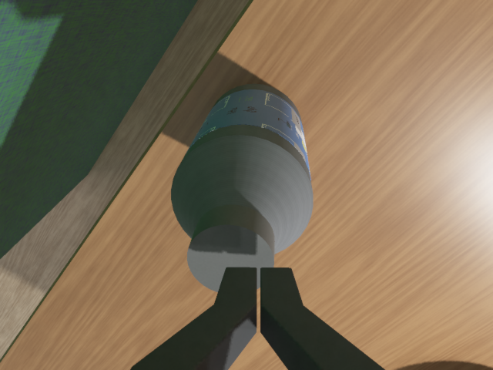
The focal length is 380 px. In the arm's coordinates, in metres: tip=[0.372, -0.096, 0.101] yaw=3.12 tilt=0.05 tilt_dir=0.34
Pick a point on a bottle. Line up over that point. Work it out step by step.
Bottle: at (243, 183)
Spot straight below the gripper: (260, 258)
Error right in the image ≈ -0.007 m
Error up in the image ≈ 0.017 m
Image right, in the arm's axes = (cos(yaw), sin(yaw)) = (cos(3.12), sin(3.12)) = (-1.000, 0.022)
Image up, in the arm's axes = (-sin(yaw), cos(yaw)) = (-0.022, -1.000)
Move = error right × image right + error up × image up = -0.007 × (-1.000, 0.022) + 0.017 × (-0.022, -1.000) = (0.007, -0.017) m
Goal = tip + move = (0.372, -0.096) + (0.007, -0.017) = (0.379, -0.113) m
Length of the move = √(0.007² + (-0.017)²) = 0.018 m
Lined up before the move (within 0.02 m)? 0.018 < 0.02, so yes
